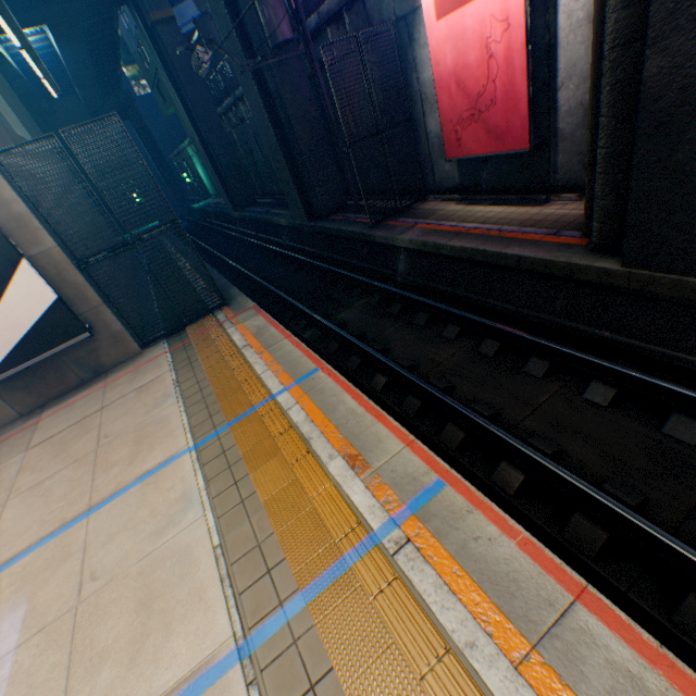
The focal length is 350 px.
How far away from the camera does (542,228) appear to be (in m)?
7.61

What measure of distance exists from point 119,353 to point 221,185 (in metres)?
20.6

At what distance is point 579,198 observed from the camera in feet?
26.5

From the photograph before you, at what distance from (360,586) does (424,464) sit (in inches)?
53.7

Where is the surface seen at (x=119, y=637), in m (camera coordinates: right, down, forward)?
(-2.24, 2.83, 3.40)

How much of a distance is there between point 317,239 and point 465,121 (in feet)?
25.9

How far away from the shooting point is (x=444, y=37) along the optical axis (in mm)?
8141

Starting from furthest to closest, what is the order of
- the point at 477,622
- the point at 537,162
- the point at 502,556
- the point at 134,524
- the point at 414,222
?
the point at 414,222
the point at 537,162
the point at 134,524
the point at 502,556
the point at 477,622

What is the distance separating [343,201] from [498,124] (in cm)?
801

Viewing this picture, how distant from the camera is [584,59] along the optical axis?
6781 mm

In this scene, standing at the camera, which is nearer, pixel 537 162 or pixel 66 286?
pixel 66 286

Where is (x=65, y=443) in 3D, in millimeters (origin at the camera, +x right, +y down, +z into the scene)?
(-5464, 1842, 6738)

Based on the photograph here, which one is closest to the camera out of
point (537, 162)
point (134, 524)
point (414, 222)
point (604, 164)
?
point (134, 524)

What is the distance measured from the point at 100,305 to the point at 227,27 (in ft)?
35.9

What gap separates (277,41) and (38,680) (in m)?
14.3

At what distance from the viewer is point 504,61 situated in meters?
7.36

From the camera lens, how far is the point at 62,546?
15.1ft

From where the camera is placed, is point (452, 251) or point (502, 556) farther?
point (452, 251)

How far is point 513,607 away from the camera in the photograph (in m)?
2.66

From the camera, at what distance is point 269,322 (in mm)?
8305

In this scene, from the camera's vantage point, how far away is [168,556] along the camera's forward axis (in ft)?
13.0

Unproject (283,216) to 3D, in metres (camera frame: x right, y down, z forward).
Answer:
(-3.45, -6.98, 18.55)

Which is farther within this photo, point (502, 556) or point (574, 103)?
point (574, 103)
